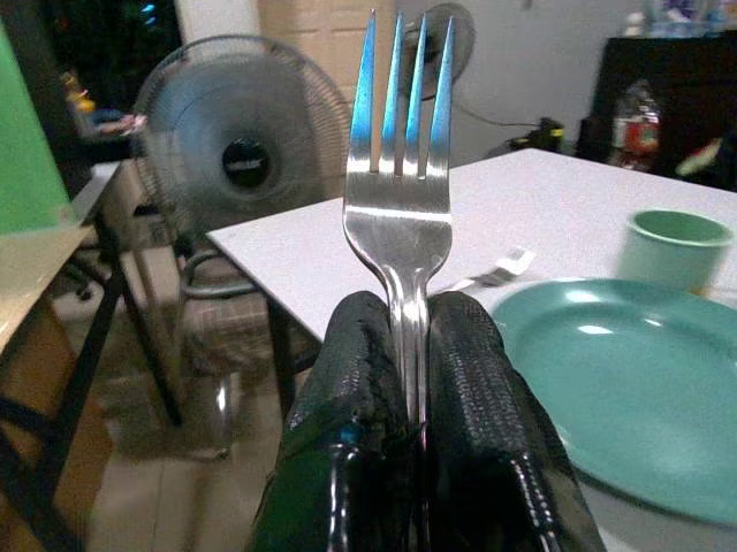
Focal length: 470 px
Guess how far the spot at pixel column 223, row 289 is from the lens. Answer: Approximately 40.0 inches.
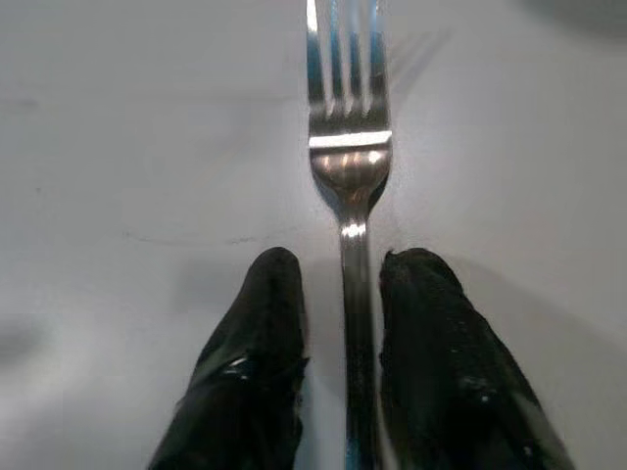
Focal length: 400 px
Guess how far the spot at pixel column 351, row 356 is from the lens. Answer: Approximately 3.8 inches.
